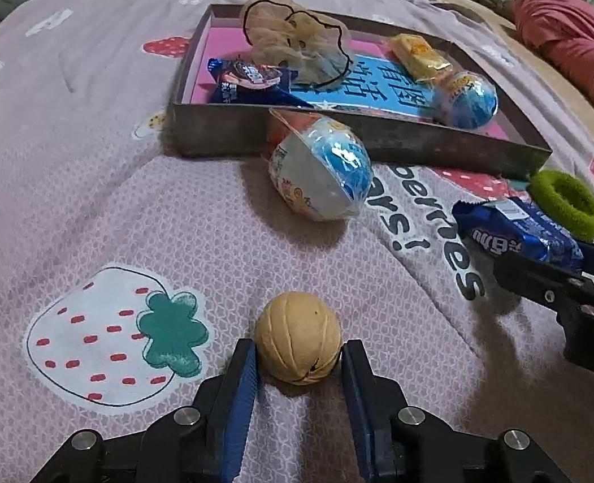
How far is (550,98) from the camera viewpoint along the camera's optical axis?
42.4 cm

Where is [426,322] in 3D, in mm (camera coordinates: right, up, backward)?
(60, -37, -151)

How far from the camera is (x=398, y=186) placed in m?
0.217

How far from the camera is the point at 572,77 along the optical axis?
617mm

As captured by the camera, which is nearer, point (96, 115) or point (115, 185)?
point (115, 185)

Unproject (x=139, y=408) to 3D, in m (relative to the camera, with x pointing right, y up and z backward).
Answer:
(-0.056, -0.058, -0.105)

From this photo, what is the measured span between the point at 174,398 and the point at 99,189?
0.390 feet

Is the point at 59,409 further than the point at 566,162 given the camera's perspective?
No

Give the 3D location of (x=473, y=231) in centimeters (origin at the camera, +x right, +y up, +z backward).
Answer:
(10.1, 0.7, -18.1)

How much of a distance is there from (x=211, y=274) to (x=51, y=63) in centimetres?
30.4

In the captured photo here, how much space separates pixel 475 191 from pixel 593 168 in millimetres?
246

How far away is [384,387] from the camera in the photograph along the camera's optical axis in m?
0.087

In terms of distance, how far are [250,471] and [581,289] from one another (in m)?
0.140

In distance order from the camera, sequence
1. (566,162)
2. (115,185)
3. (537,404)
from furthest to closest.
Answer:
(566,162) → (115,185) → (537,404)

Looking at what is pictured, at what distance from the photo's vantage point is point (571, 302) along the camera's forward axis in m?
0.101

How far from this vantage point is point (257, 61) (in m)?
0.262

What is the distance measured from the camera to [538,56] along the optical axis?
0.679m

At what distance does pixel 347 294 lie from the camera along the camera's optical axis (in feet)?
0.508

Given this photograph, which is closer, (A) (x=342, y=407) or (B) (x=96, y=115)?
(A) (x=342, y=407)

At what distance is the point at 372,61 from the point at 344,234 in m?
0.250

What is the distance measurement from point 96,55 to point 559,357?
17.20 inches

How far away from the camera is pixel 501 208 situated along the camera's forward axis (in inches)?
6.87

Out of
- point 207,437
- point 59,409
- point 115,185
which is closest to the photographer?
point 207,437
